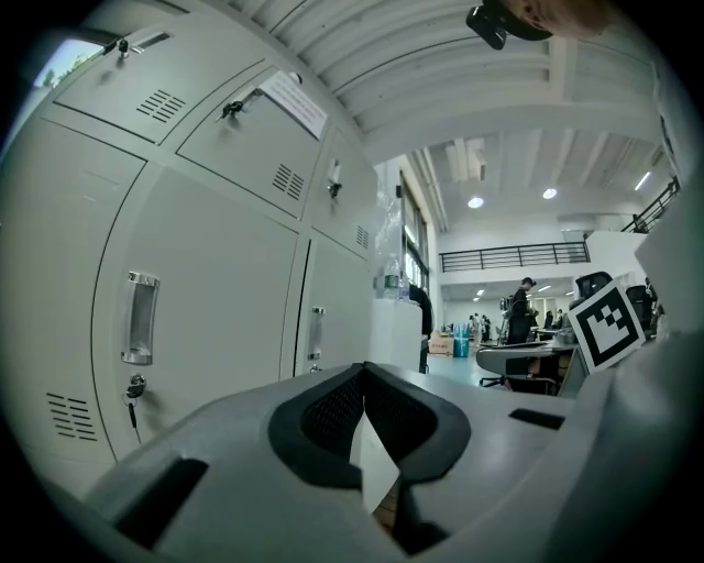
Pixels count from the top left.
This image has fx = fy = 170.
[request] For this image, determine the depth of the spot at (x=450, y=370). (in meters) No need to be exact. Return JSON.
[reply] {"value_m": 2.5}
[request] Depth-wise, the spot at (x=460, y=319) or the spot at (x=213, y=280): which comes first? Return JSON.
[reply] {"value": "spot at (x=213, y=280)"}
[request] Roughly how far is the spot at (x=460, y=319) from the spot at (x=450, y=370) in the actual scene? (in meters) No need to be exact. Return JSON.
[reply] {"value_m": 2.7}
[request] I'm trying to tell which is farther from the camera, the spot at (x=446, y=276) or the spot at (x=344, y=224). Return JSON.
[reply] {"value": "spot at (x=446, y=276)"}
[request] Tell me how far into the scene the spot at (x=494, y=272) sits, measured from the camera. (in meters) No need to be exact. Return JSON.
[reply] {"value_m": 4.7}
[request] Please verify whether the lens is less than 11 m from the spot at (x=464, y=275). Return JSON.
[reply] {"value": true}
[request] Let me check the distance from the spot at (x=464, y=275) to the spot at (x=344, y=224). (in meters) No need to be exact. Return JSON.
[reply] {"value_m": 6.0}
